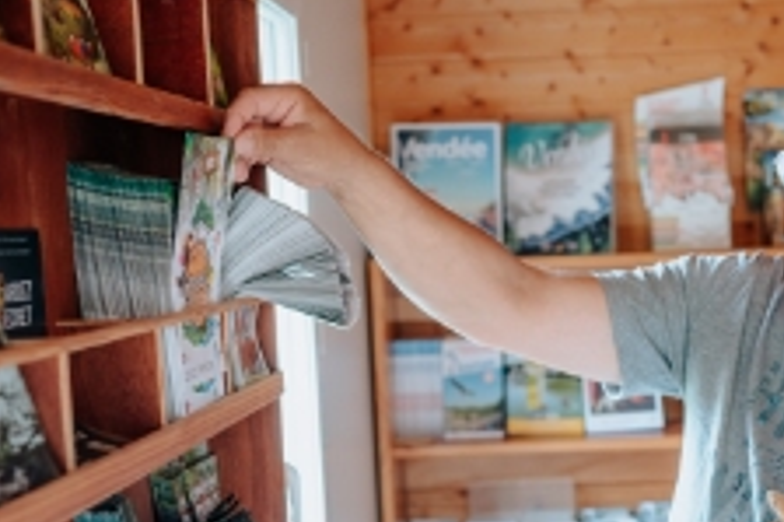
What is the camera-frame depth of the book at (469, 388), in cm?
313.9
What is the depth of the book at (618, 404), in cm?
311.9
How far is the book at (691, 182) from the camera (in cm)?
314.6
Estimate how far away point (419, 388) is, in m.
3.137
